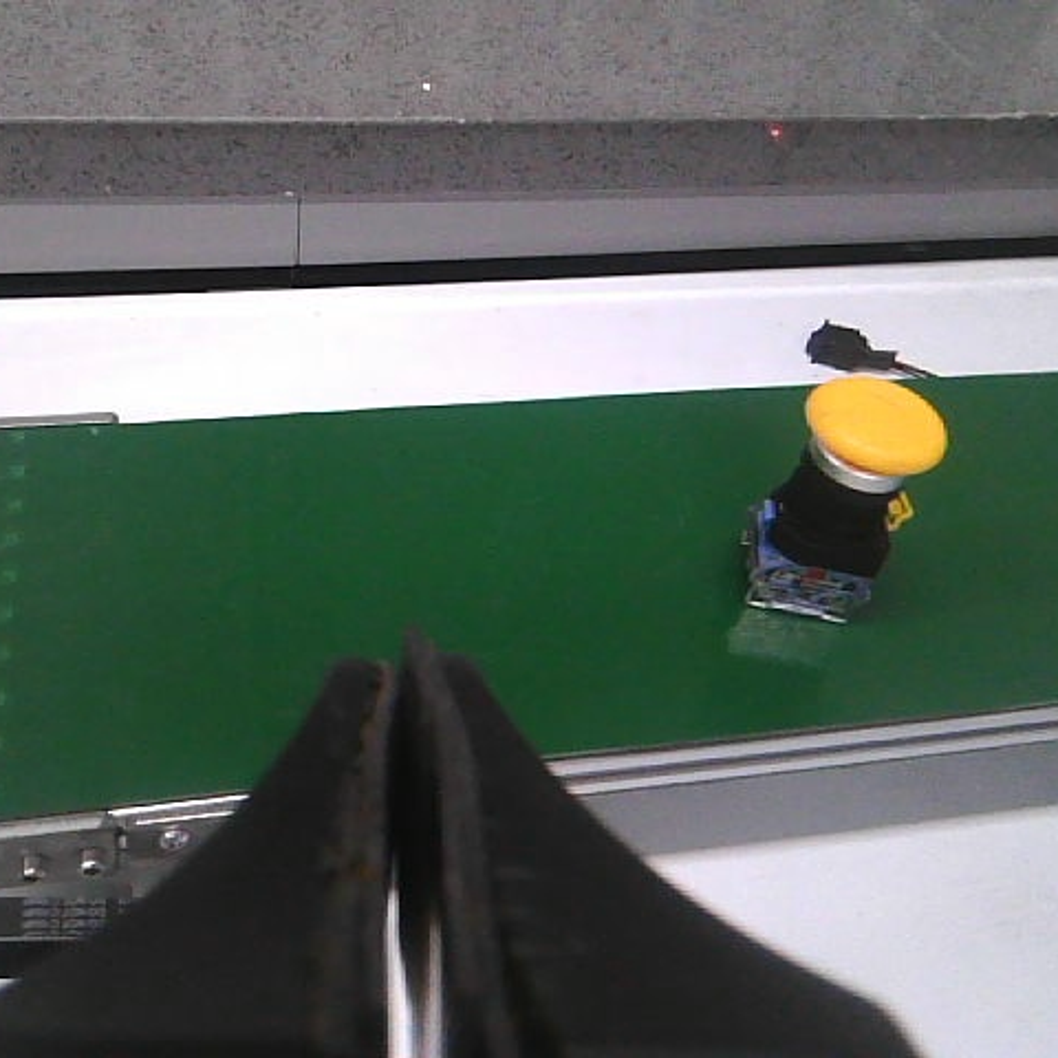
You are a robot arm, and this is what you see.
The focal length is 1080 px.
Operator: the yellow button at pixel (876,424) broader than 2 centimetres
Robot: Yes.
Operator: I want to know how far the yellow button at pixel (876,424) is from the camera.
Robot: 31.3 centimetres.
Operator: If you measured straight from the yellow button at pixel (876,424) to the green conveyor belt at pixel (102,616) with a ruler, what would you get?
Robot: 23.4 centimetres.
